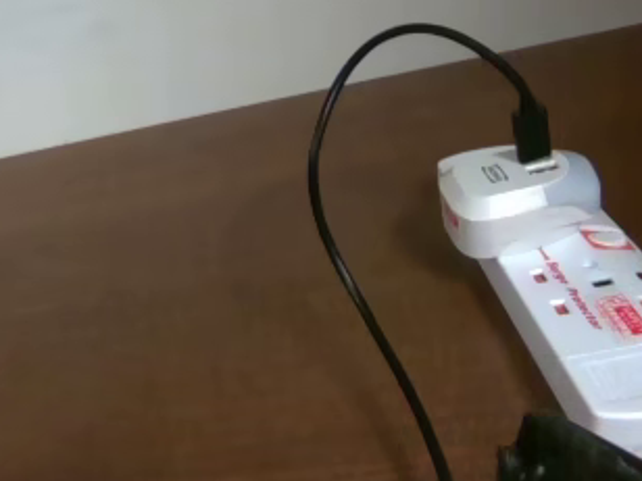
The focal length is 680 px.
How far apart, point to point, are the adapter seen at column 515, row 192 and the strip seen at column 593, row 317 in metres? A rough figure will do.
It comes to 0.07 m.
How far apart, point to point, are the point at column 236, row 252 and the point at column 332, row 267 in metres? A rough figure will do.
It comes to 0.06 m.
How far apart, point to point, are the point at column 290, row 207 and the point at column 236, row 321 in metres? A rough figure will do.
It comes to 0.12 m.
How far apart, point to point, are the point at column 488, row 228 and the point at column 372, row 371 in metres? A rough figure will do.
It comes to 0.09 m.
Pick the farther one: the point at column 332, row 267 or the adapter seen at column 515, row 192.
The farther one is the point at column 332, row 267.
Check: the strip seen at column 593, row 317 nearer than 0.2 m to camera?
no
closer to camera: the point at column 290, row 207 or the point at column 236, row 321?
The point at column 236, row 321, I think.
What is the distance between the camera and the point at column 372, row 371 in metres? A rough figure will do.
0.34 m or so.
